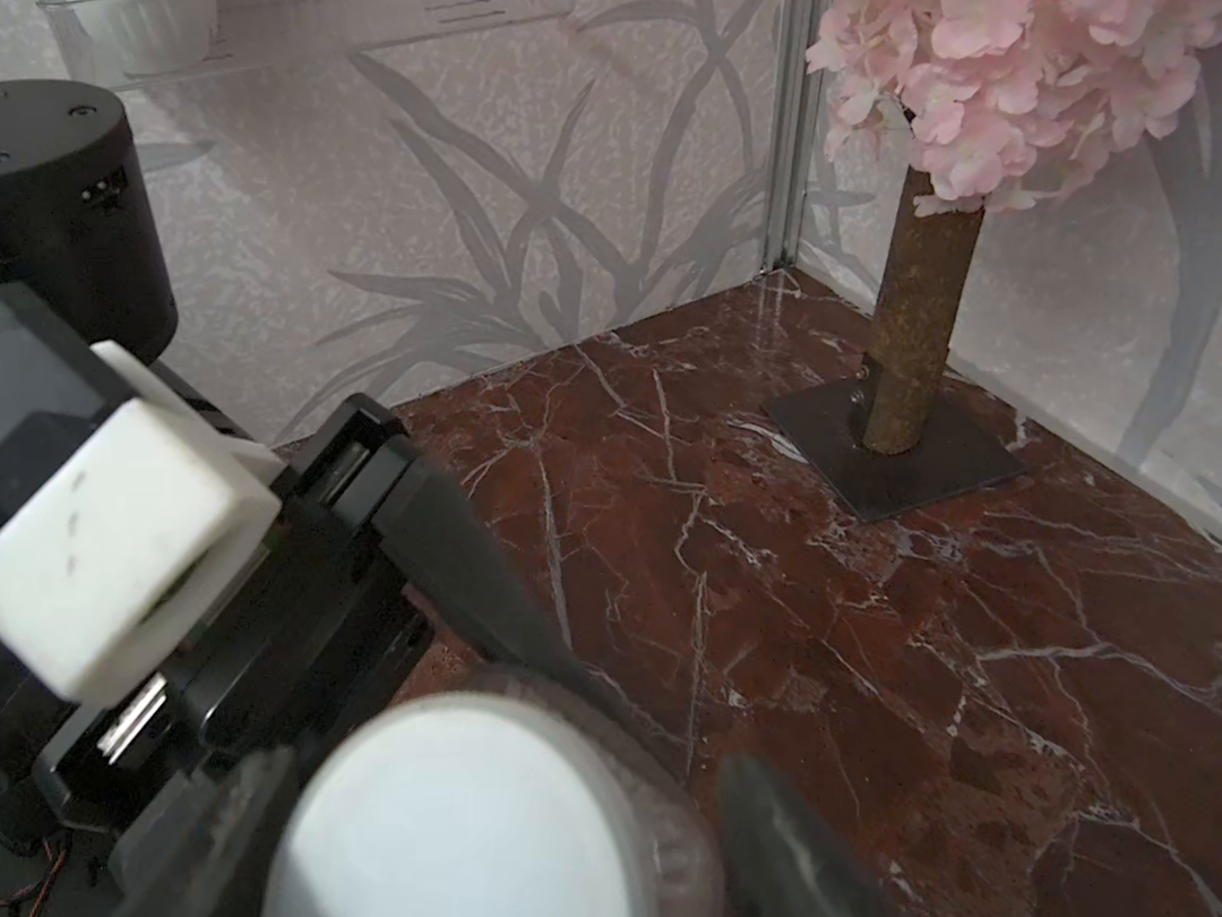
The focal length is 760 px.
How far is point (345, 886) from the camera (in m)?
0.074
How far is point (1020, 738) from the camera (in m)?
0.435
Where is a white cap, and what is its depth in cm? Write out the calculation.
Pixel: (461, 893)
Endpoints: (276, 858), (644, 858)
Size in the image = 644 - 276 = 368 px
Real size: about 3.7 cm
Distance = focal length * real size / size in the image = 760 * 3.7 / 368 = 7.6 cm
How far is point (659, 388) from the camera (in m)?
0.707
